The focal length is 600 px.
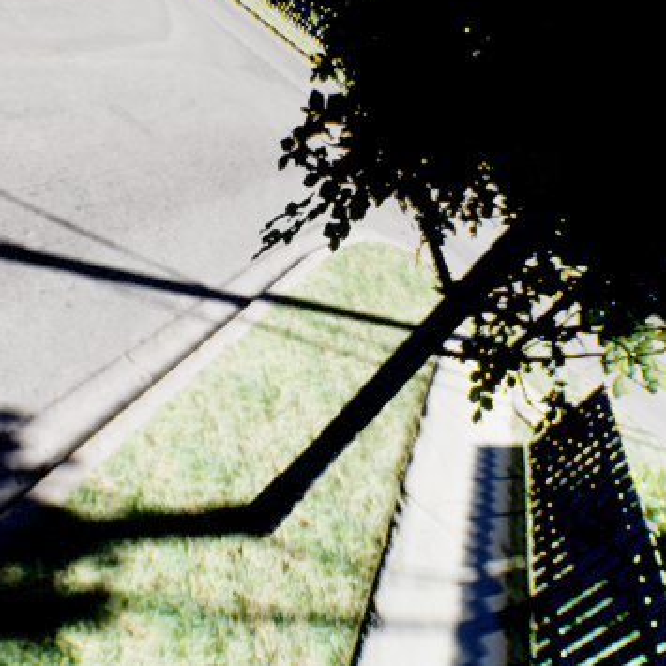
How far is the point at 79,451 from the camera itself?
374 cm

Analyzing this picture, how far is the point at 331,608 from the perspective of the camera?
13.7ft

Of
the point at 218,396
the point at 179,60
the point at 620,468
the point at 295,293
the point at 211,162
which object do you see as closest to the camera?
the point at 218,396

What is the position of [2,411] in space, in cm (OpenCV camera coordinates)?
(-204, 46, 371)

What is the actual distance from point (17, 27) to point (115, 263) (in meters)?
4.65

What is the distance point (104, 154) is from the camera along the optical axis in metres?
6.50

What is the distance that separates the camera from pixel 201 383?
4.82 metres

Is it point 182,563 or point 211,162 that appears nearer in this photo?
point 182,563

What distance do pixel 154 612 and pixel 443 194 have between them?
2653mm

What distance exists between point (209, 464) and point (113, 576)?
41.8 inches

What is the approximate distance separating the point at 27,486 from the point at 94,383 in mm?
941

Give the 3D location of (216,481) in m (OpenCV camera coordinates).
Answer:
(-0.81, 0.98, 4.27)

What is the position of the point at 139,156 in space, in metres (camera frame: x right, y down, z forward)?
(-2.38, -2.17, 6.99)

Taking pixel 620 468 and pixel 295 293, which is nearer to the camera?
pixel 620 468

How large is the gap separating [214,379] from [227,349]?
438 millimetres

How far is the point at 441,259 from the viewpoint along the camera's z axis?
11.0 ft

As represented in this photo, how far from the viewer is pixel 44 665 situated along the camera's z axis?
292 centimetres

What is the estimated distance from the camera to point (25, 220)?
195 inches

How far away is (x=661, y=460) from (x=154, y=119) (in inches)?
374

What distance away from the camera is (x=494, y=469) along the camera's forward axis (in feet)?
22.3

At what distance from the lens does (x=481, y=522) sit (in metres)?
5.95

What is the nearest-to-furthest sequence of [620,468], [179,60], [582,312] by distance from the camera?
[582,312] < [620,468] < [179,60]

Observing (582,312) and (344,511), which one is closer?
(582,312)
